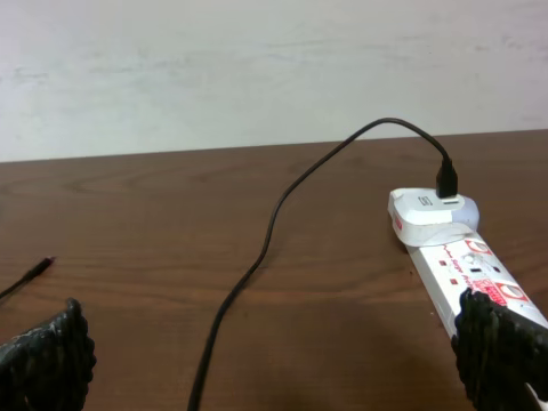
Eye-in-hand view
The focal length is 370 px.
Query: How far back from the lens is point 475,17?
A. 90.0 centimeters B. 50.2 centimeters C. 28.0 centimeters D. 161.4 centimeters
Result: B
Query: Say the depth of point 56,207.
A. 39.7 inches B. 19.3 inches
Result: B
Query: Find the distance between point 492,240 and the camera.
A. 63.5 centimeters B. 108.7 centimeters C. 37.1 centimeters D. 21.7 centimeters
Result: C
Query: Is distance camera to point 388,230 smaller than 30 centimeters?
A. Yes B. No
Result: B
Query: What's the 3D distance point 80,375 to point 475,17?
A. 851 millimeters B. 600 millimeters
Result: B
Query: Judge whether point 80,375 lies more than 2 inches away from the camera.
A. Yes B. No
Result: A
